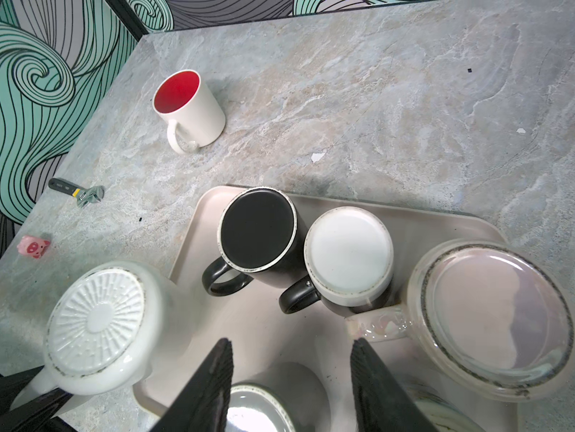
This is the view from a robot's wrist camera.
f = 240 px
* **depth of the white mug at x=100, y=325:** 18.4 centimeters
* **3D distance between the black handle at x=300, y=296 and the surface at x=83, y=238:** 41.5 centimeters
* **camera range to the black handle at x=300, y=296:** 22.3 centimeters
* **camera-to-black mug at x=256, y=228 distance:** 22.5 centimeters
* **farther from lens, the surface at x=527, y=385 or the surface at x=110, y=218:** the surface at x=110, y=218
* **Euclidean the white mug at x=100, y=325–the iridescent mug at x=491, y=314:** 26.2 centimeters
* **farther from viewpoint the iridescent mug at x=491, y=314 vs the surface at x=10, y=229:** the surface at x=10, y=229
* **the surface at x=423, y=76 distance from lens:** 35.2 centimeters
